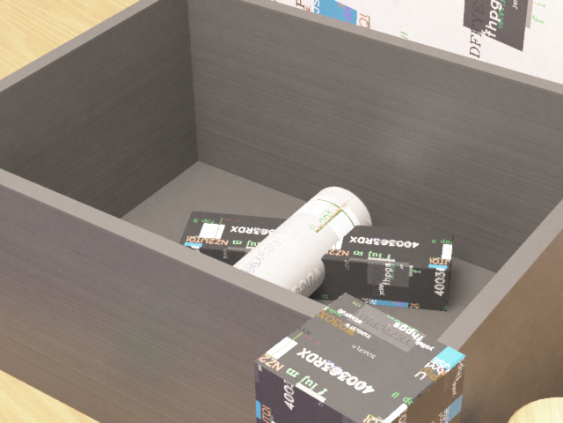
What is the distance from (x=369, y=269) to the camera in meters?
0.907

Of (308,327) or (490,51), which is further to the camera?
(490,51)

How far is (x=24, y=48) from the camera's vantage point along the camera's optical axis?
4.187 ft

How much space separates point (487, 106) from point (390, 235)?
0.122 meters

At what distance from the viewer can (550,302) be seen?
0.743 meters

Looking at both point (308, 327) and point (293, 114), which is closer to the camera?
point (308, 327)

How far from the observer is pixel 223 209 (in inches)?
40.56

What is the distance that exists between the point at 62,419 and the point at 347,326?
1.074 ft

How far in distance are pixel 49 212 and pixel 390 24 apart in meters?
0.688

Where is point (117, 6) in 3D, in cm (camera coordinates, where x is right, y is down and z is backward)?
(-17.8, -22.1, -135.3)

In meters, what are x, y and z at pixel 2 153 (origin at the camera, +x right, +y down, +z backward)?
(-0.197, -0.041, -0.880)

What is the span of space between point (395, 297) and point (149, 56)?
272 mm

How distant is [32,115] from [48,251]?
0.159 meters

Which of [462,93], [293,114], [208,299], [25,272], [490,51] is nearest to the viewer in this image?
[208,299]

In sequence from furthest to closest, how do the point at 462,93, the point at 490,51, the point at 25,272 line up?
the point at 490,51
the point at 462,93
the point at 25,272

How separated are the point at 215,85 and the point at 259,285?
0.384 metres

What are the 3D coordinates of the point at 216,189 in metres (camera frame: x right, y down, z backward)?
(-0.055, -0.018, -1.054)

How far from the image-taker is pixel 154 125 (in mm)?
1020

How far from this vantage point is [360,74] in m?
0.936

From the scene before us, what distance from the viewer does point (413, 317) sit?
91.3 centimetres

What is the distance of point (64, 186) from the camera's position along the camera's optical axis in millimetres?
949

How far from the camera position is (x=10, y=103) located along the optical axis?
2.857 feet

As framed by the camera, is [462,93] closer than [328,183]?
Yes
